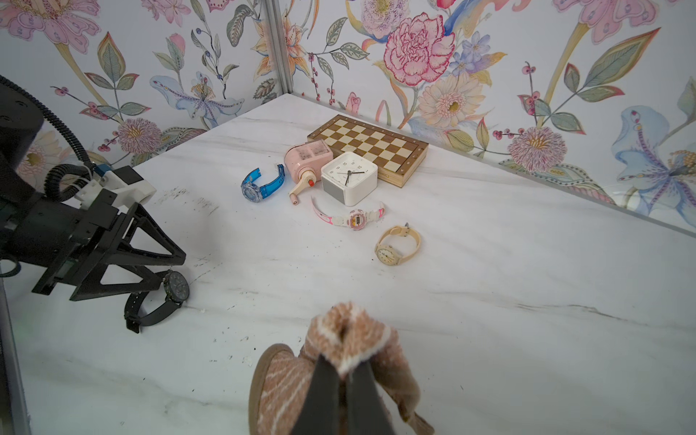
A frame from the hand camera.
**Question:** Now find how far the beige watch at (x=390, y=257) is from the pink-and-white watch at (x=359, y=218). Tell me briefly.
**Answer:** Looks like 79 mm.

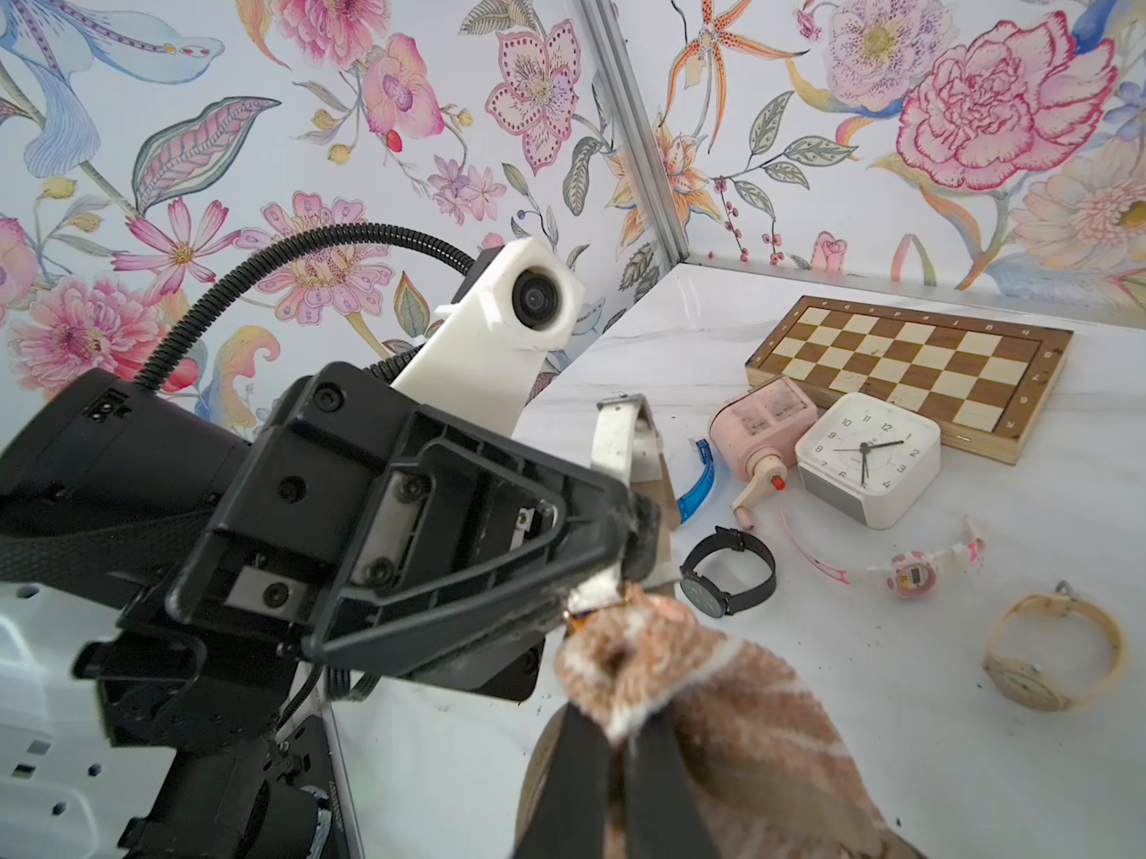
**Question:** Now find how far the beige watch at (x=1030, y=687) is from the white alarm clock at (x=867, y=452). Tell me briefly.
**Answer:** Looks like 167 mm.

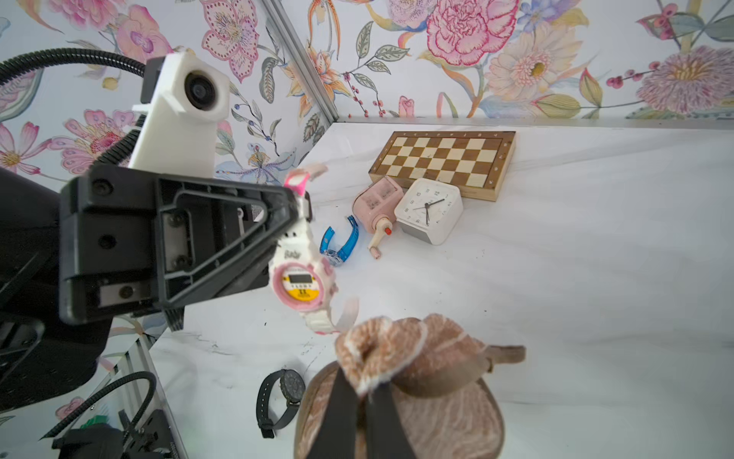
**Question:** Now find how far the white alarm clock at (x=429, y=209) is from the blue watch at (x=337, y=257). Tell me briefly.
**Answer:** Looks like 171 mm.

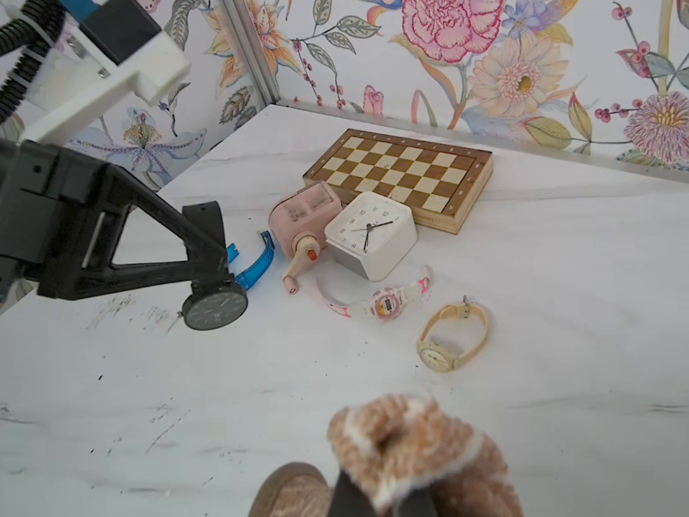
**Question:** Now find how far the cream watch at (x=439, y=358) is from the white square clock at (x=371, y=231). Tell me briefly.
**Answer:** Looks like 163 mm.

